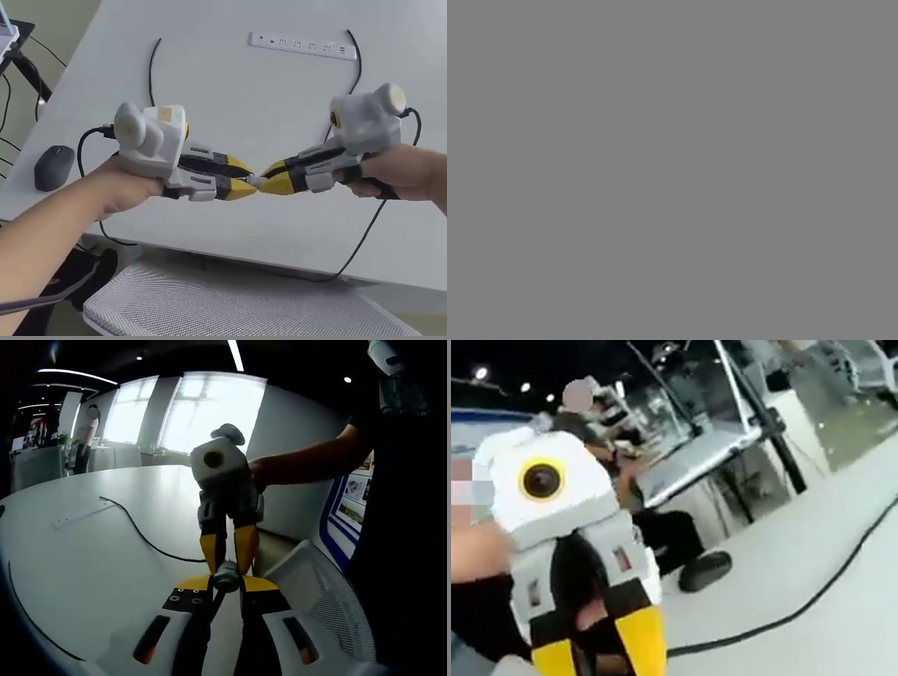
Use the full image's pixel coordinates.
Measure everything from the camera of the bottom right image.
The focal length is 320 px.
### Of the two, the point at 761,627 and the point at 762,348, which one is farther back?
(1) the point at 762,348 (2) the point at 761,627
1

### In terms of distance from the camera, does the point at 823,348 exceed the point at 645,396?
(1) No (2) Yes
1

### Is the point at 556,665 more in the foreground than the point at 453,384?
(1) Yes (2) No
1

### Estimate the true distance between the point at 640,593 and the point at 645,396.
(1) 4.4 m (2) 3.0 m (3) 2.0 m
1

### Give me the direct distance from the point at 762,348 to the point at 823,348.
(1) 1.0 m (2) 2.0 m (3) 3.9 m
1

